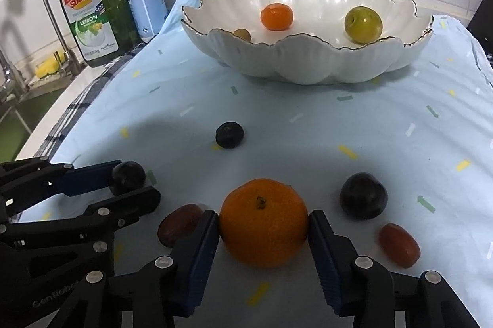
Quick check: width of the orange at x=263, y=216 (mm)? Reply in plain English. The width across the orange at x=263, y=216 works out to 42 mm.
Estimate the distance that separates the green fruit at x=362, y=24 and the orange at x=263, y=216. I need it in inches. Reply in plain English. The segment joining the green fruit at x=362, y=24 and the orange at x=263, y=216 has a length of 9.9 in.
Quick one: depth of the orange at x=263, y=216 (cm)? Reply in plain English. Relative to the camera, the orange at x=263, y=216 sits at a depth of 10.6 cm.
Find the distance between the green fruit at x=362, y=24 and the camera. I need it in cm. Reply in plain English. The z-distance from the camera to the green fruit at x=362, y=24 is 24.3 cm.
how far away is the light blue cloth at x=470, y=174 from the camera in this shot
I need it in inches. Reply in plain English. From where the picture was taken, the light blue cloth at x=470, y=174 is about 5.4 in away.
